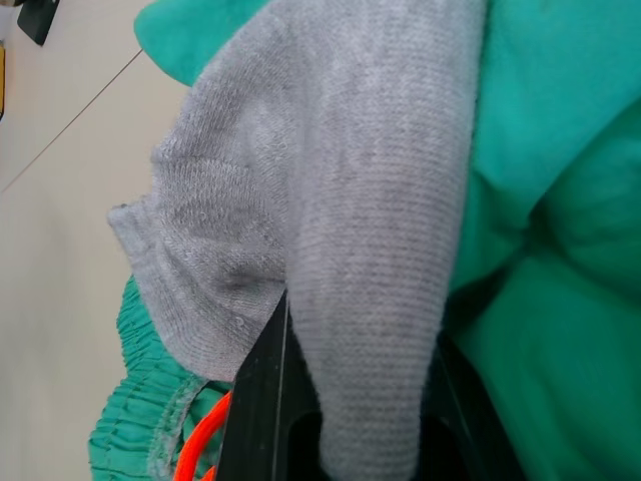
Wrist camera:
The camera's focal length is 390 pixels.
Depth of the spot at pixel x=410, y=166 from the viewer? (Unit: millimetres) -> It's 56 mm away.
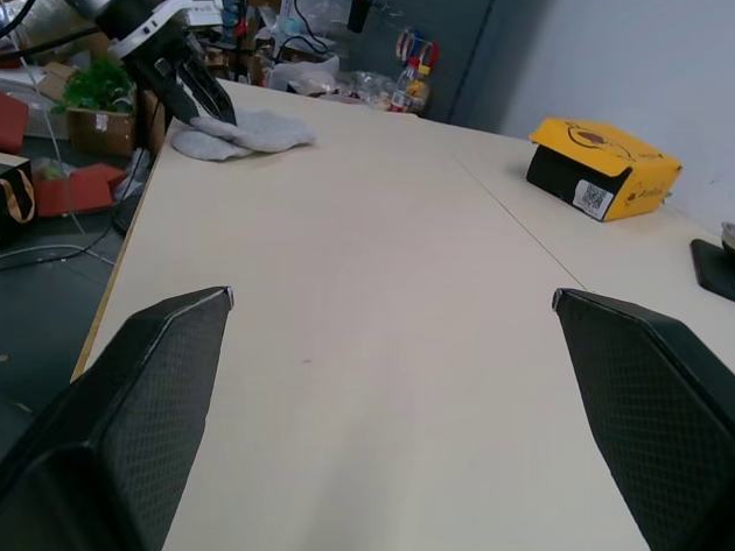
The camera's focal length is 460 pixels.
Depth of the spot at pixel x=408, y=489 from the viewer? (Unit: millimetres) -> It's 203 mm away.
